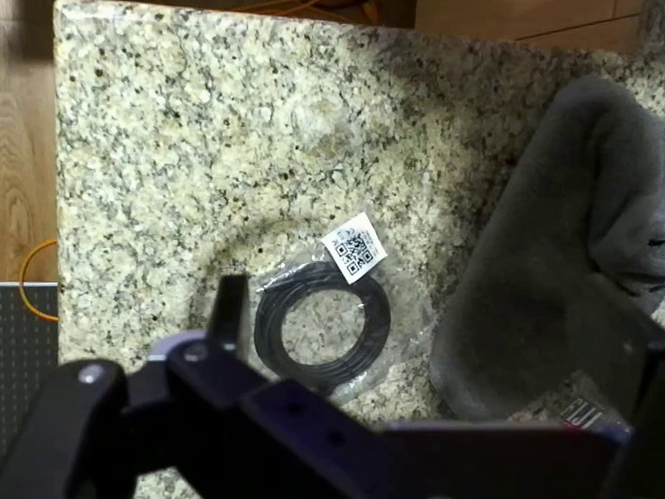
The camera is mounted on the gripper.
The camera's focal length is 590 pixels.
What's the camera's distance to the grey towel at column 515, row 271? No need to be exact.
58 cm
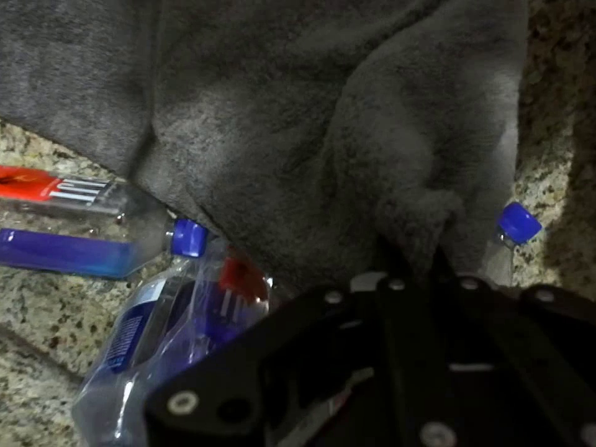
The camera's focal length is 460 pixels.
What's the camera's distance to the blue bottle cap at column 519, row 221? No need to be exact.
34 cm
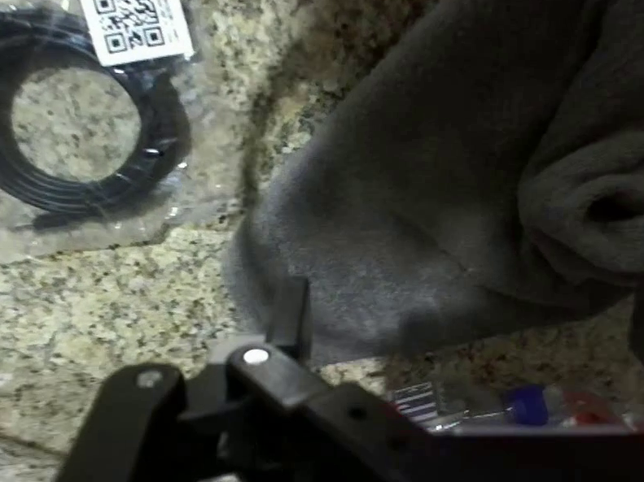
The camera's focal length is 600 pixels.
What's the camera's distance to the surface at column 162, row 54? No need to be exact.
34 cm
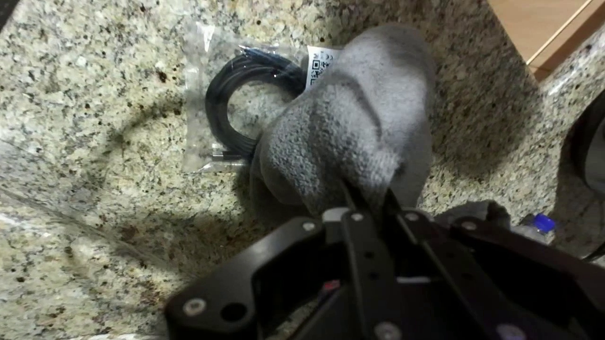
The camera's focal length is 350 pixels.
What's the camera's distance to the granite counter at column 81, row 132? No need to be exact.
39 cm
